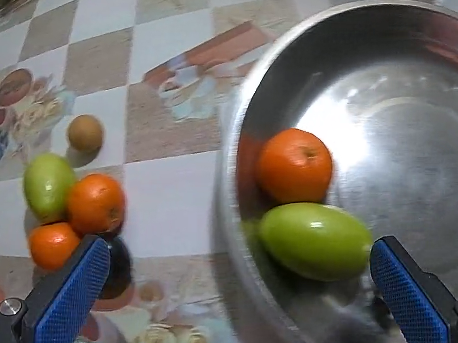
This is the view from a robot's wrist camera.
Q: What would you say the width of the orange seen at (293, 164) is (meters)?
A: 0.038m
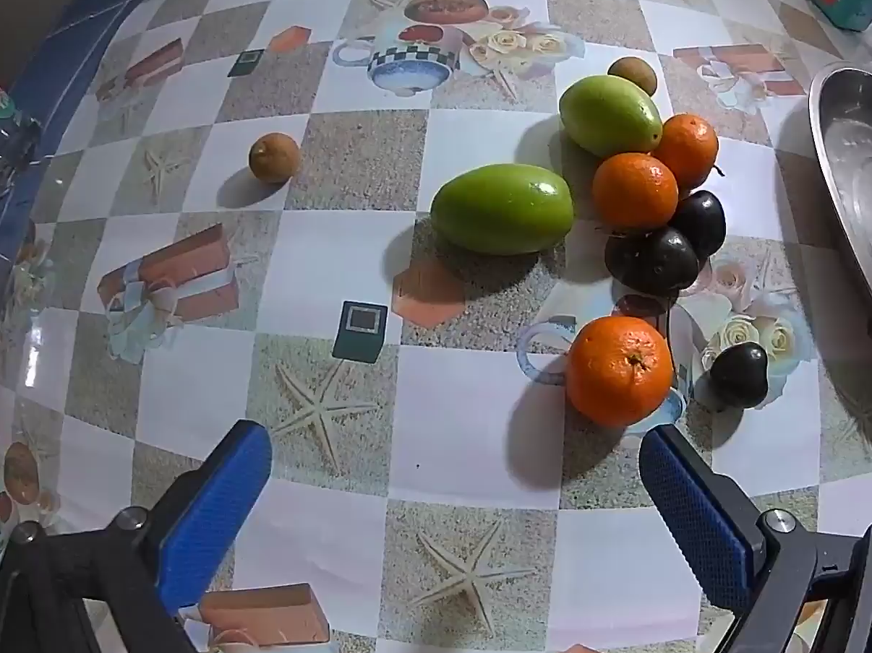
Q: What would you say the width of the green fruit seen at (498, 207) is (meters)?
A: 0.036m
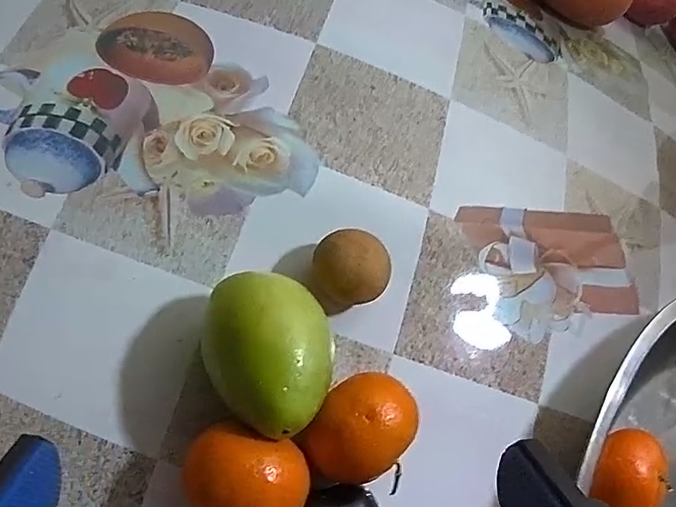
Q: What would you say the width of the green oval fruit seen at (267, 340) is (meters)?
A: 0.038m
